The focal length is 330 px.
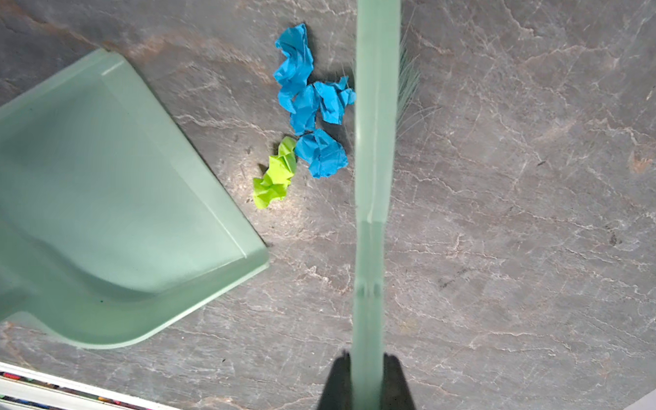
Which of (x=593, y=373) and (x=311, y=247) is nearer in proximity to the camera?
(x=311, y=247)

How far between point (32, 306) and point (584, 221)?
0.373 metres

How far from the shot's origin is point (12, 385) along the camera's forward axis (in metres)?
0.307

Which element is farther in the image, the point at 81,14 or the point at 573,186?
the point at 573,186

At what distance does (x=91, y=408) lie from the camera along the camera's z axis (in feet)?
1.080

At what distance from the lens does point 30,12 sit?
16.6 cm

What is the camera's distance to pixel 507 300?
0.277 m

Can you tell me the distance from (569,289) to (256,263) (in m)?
0.267

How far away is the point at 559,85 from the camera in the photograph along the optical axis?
0.605ft

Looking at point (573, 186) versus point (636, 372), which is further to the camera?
point (636, 372)

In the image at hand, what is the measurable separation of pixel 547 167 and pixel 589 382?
29.1cm

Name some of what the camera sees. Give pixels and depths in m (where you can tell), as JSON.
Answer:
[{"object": "pale green dustpan", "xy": [90, 190], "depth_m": 0.210}, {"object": "bristles", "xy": [409, 78]}, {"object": "matching brush", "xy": [376, 109]}]

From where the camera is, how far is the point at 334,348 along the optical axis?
298mm

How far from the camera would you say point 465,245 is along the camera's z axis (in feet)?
0.802

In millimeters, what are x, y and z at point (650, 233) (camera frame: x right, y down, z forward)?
(267, 23, 246)

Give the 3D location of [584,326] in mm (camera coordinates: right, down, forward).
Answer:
(251, 111, 301)

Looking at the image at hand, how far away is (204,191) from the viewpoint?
0.707 feet

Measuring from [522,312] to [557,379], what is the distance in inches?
5.11
